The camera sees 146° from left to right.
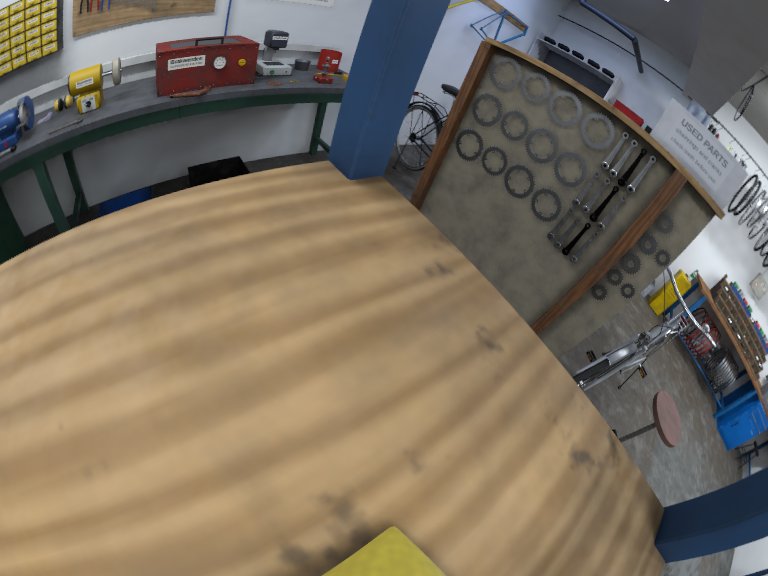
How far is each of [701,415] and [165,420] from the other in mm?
5039

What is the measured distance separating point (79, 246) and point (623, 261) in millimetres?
1536

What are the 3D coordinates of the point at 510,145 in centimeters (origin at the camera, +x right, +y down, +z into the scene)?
(61.8, -69.6, 127.5)

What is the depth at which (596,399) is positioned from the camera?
1801mm

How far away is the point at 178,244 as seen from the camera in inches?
5.23

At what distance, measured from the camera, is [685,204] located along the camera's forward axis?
733 millimetres

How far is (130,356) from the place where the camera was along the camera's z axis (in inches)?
3.62

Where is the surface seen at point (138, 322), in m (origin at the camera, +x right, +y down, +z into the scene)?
(-0.108, 0.015, 0.102)

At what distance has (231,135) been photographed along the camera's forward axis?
2.008 meters

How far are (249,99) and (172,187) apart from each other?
1.089 metres

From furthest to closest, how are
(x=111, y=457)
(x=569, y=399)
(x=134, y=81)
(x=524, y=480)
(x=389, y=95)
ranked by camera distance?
(x=134, y=81) > (x=389, y=95) > (x=569, y=399) > (x=524, y=480) > (x=111, y=457)

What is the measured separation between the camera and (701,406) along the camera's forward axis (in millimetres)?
2240

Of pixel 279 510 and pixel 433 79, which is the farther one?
pixel 433 79

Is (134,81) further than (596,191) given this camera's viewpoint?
Yes

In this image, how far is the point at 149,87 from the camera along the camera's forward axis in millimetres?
1091

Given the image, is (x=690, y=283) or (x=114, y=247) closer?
(x=114, y=247)

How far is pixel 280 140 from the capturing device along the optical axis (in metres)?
2.358

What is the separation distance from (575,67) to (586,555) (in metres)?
5.260

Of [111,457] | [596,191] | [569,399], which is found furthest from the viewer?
[596,191]

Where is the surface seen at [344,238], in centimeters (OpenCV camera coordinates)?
(-2.3, -2.8, 17.1)

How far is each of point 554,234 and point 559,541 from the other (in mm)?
1420

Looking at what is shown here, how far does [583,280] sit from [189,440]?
4.813ft

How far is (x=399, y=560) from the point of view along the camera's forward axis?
72 mm
